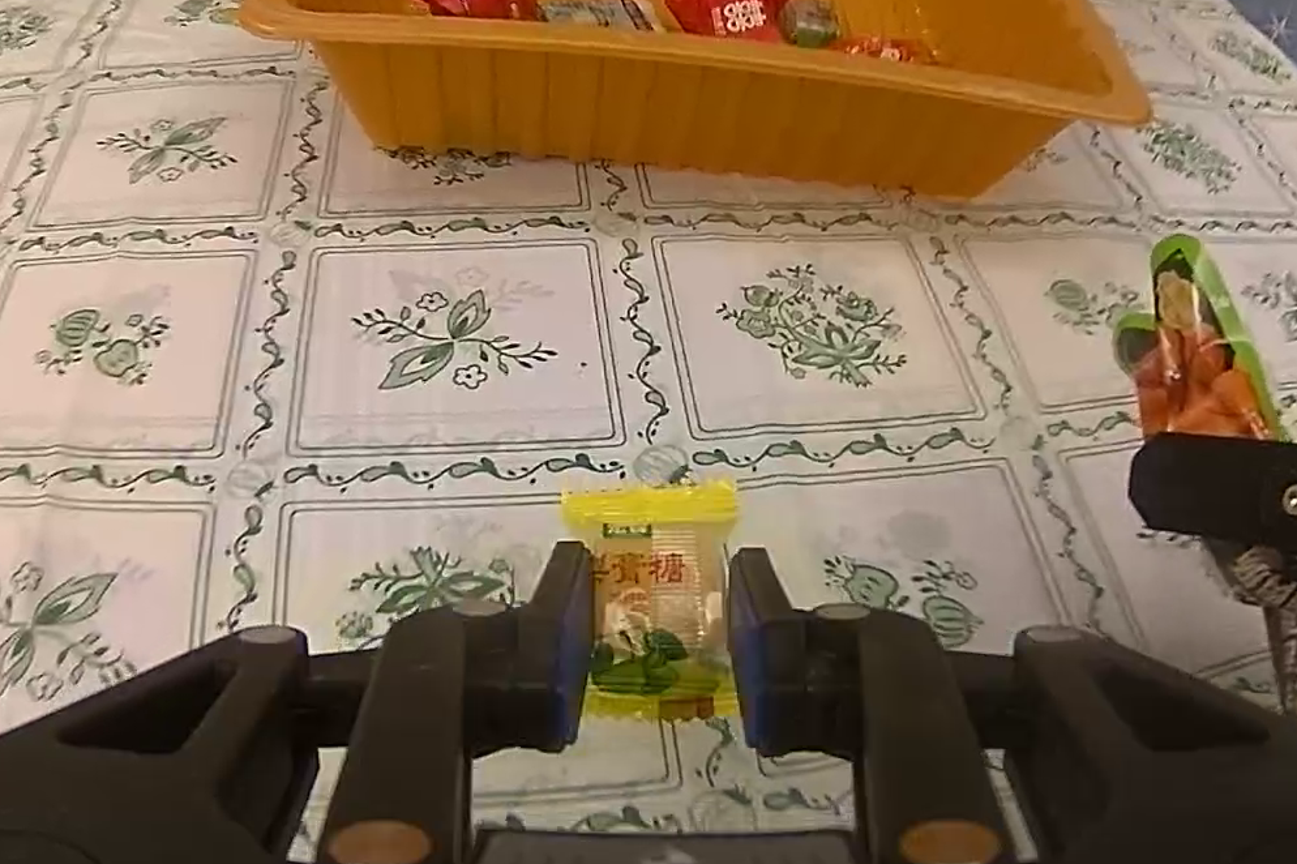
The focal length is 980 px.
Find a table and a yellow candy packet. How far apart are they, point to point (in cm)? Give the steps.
Table: at (81, 342), depth ≈ 23.5 cm
Yellow candy packet: at (651, 610), depth ≈ 13.4 cm
Difference in the image plane ≈ 16.3 cm
Depth difference = 23.5 − 13.4 = 10.1 cm
Straight-line distance = √(difference in the image plane² + depth difference²) = √(16.3² + 10.1²) = 19.2 cm
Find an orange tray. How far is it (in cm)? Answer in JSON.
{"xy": [694, 120], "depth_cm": 28.6}
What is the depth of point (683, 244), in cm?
28.8
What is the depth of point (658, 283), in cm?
27.6
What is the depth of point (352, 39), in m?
0.235
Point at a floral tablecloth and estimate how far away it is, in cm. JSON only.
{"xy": [42, 290], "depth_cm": 24.4}
